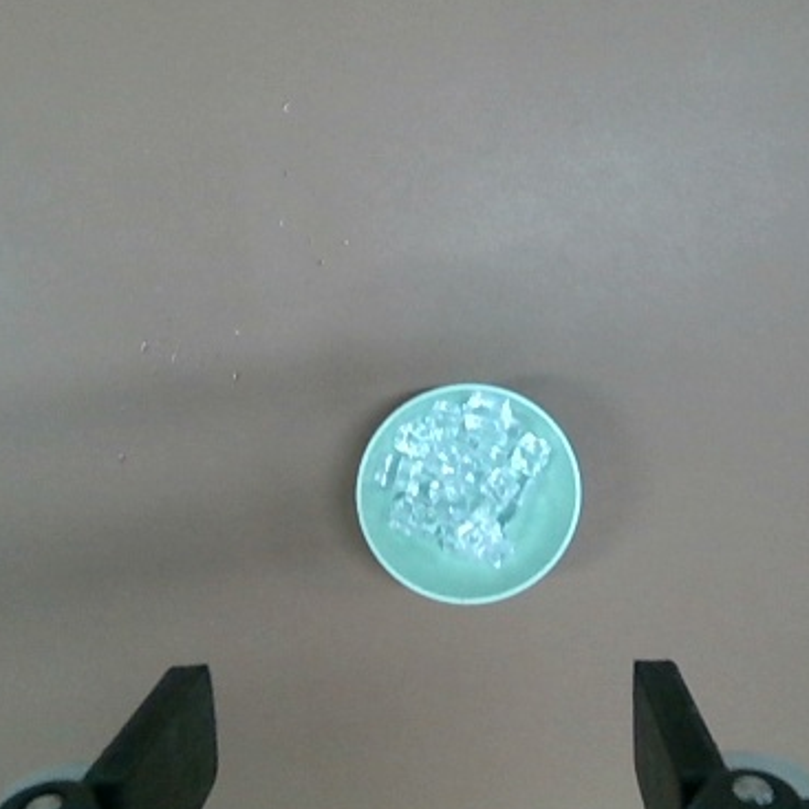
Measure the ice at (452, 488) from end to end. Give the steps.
True size ≈ 10.3 cm
Edge pixels: (433, 542), (488, 393)
Size in pixels = √((488 − 433)² + (542 − 393)²) = 159 px
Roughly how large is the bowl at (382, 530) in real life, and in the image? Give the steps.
True size ≈ 13.8 cm
Edge pixels: (356, 494), (580, 494)
Size in pixels = 580 − 356 = 224 px
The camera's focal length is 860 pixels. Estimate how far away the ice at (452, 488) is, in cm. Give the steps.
Distance from the camera = focal length × true size / size in pixels = 860 × 10.3 / 159 = 55.7 cm
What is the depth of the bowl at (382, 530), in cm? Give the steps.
Distance from the camera = focal length × true size / size in pixels = 860 × 13.8 / 224 = 53.0 cm
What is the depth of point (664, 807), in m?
0.126
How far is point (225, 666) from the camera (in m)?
0.574
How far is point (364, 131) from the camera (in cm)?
53.4
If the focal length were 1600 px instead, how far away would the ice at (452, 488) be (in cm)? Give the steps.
Distance from the camera = focal length × true size / size in pixels = 1600 × 10.3 / 159 = 103.6 cm
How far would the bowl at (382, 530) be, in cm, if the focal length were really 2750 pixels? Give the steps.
Distance from the camera = focal length × true size / size in pixels = 2750 × 13.8 / 224 = 169.4 cm
